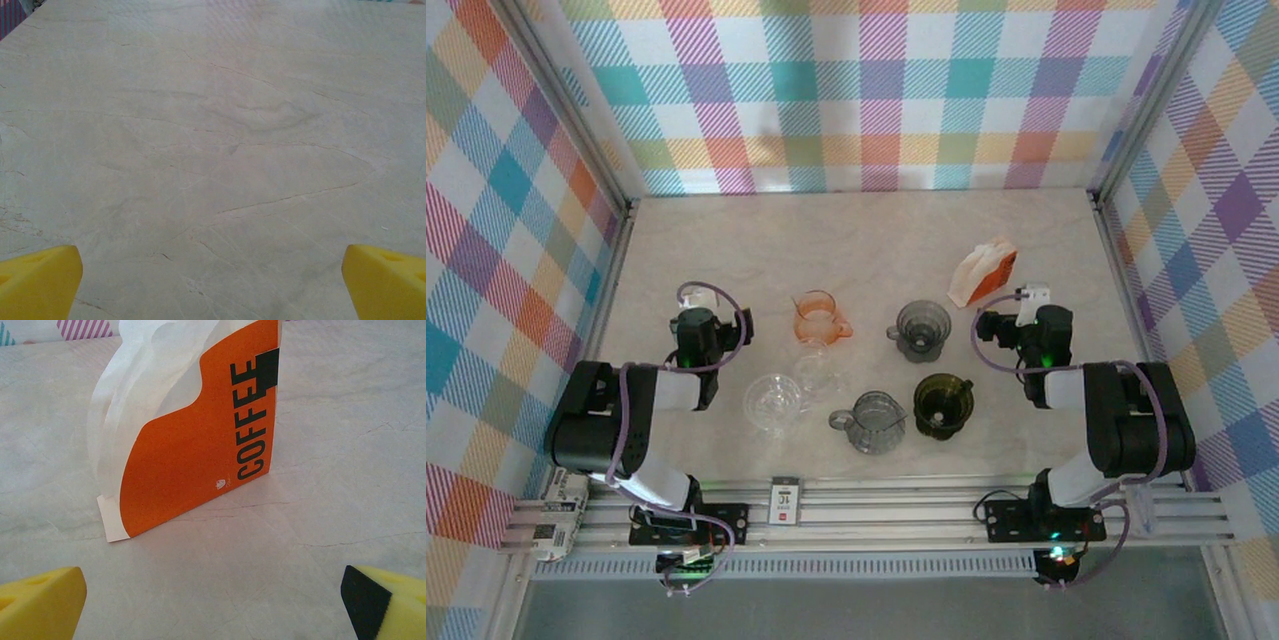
Tell me the distance between the coffee filter pack near (193, 433) and pixel (133, 345). Roughly is fine.

Close to 2 inches.

Please report the distance between the lens and the coffee filter pack near (193, 433). Roughly is fine.

Somewhere near 6 inches.

how far is pixel (245, 336) from pixel (306, 443) in real life
Roughly is fine.

Roughly 5 inches in a straight line.

Check which of pixel (403, 378) and pixel (165, 395) is farther from the camera.

pixel (403, 378)

What's farther from the viewpoint: pixel (231, 433) or pixel (245, 336)?

Pixel (231, 433) is deeper.

Report the depth value at pixel (306, 443). Roughly is fine.

The camera is 9 inches from pixel (306, 443).

Which one is deeper in the image, pixel (133, 345) or pixel (104, 537)?

Pixel (104, 537), I'd say.

